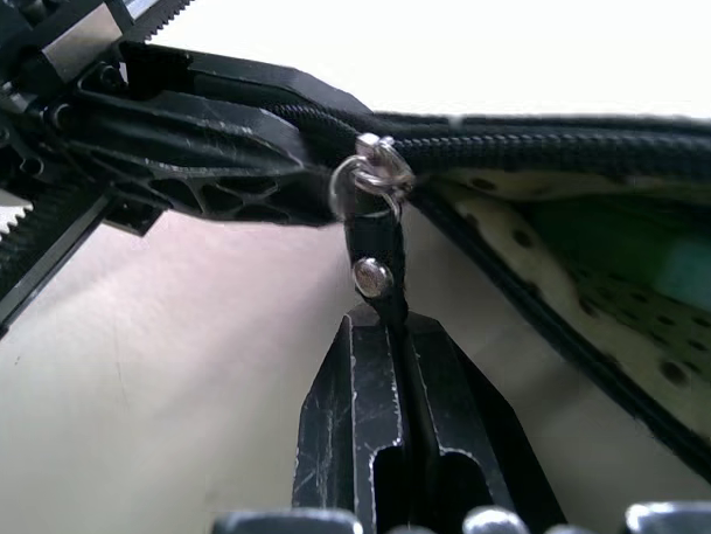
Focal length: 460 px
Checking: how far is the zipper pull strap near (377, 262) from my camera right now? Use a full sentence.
The picture puts the zipper pull strap near (377, 262) at a depth of 7.6 centimetres.
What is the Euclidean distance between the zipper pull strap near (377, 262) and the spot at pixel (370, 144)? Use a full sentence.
A straight line from the zipper pull strap near (377, 262) to the spot at pixel (370, 144) would be 1.9 centimetres long.
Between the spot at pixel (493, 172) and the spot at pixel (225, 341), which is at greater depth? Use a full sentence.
Out of the spot at pixel (493, 172) and the spot at pixel (225, 341), the one further from the camera is the spot at pixel (225, 341).
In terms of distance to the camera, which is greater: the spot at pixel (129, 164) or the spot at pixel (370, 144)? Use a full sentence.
Of the spot at pixel (129, 164) and the spot at pixel (370, 144), the one with the larger depth is the spot at pixel (129, 164).
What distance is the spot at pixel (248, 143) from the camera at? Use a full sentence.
Judging by eye, the spot at pixel (248, 143) is 7.8 centimetres from the camera.
